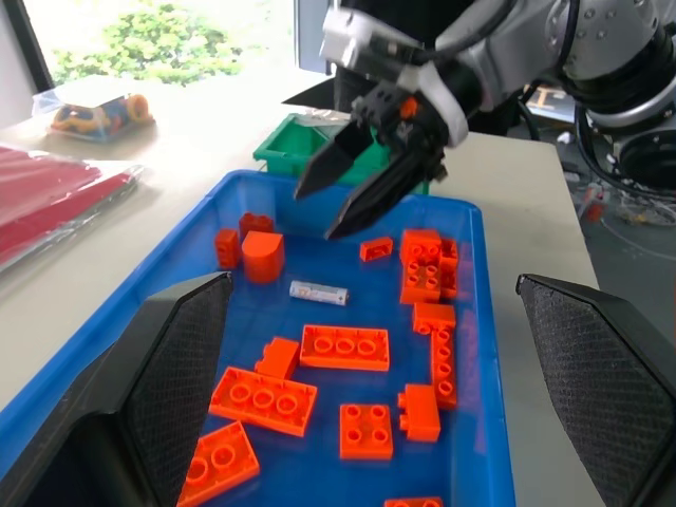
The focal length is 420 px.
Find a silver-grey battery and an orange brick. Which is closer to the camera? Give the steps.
Silver-grey battery: at (318, 293), depth ≈ 33.2 cm
Orange brick: at (364, 423), depth ≈ 24.4 cm
Compare the depths: 24.4 < 33.2
Closer to the camera: orange brick
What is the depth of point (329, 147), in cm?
30.3
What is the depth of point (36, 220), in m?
0.399
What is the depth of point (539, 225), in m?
0.462
